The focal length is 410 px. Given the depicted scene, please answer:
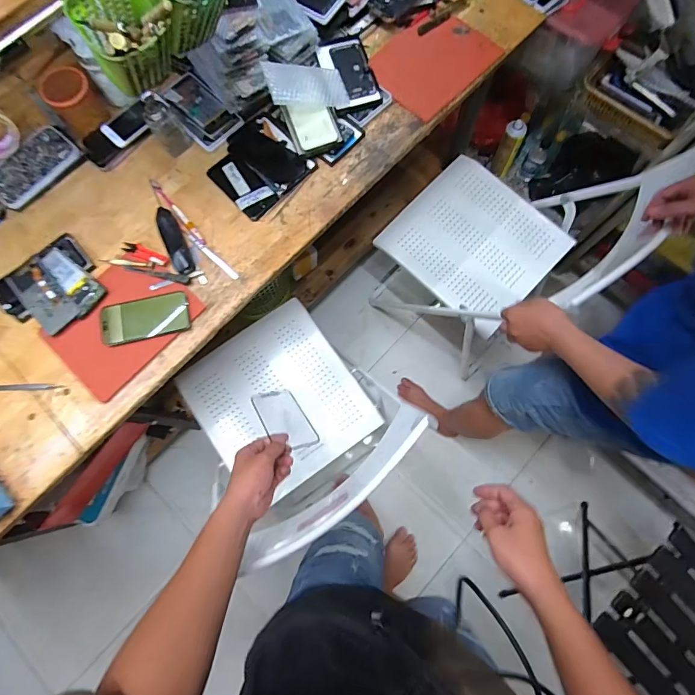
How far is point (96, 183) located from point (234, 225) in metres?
0.300

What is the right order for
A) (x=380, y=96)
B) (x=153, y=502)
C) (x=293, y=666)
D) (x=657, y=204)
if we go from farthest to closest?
(x=153, y=502) → (x=380, y=96) → (x=657, y=204) → (x=293, y=666)

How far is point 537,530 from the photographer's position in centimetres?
48.6

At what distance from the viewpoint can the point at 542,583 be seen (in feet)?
1.453

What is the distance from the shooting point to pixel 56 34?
70.8 centimetres

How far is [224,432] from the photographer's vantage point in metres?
1.006

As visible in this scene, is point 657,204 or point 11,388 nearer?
point 657,204

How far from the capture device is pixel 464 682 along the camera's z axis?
394 millimetres

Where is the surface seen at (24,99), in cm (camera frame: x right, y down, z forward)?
(-59.4, -45.6, 75.0)

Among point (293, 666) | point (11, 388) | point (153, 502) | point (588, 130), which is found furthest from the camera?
point (153, 502)

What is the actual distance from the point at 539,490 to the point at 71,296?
140.8cm

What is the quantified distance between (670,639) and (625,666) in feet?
0.349

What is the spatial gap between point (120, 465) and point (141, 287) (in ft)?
1.778

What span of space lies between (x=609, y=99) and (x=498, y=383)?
28.35 inches

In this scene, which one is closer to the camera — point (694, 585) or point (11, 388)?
point (11, 388)

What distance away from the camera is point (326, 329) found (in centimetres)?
146.1

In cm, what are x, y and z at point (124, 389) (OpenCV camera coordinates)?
(-39.5, 7.4, 72.3)

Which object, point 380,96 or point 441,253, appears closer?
point 380,96

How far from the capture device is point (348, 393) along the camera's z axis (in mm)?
1013

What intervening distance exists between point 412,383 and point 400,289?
33.6 centimetres

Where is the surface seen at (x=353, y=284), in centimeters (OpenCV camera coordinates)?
(2.3, -22.5, 146.1)

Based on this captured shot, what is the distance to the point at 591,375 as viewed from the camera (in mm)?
516

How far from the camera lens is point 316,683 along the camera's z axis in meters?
0.334
